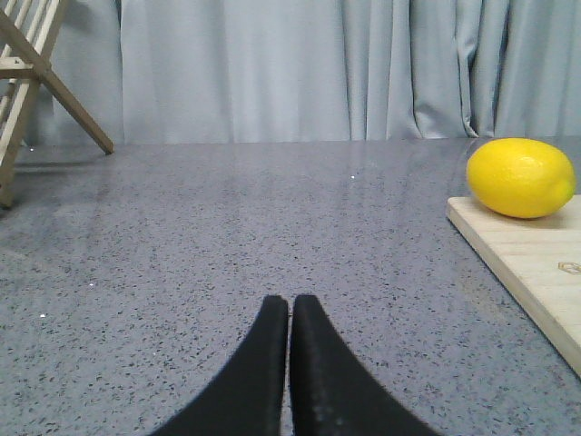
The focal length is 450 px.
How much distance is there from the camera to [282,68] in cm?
71.9

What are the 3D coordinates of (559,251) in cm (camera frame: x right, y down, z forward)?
(18.9, 3.6, 31.8)

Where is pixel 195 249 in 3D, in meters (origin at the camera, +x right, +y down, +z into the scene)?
(-0.081, 0.042, 0.379)

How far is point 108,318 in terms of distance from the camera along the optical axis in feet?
0.947

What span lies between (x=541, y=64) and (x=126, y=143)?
68.8cm

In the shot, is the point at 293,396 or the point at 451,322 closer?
the point at 293,396

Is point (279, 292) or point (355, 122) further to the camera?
point (355, 122)

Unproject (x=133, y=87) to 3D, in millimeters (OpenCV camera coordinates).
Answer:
(-250, -179, 717)

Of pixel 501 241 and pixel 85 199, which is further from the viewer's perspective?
pixel 85 199

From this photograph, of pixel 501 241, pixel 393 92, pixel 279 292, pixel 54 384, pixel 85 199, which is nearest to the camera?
pixel 54 384

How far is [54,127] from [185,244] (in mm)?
495

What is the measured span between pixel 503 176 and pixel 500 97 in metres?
0.433

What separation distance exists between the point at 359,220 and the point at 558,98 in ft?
1.726

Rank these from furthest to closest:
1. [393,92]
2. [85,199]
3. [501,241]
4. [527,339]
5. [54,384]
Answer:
1. [393,92]
2. [85,199]
3. [501,241]
4. [527,339]
5. [54,384]

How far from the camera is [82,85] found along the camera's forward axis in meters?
0.716

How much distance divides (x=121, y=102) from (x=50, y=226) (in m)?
0.351

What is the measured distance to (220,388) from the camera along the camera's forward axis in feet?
0.230

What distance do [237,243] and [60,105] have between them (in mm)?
511

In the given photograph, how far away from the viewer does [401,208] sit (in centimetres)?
45.3

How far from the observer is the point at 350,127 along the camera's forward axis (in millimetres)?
761

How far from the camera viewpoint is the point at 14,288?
32.6cm

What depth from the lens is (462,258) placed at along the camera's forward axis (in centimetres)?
35.1

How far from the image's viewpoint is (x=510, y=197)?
35.1cm
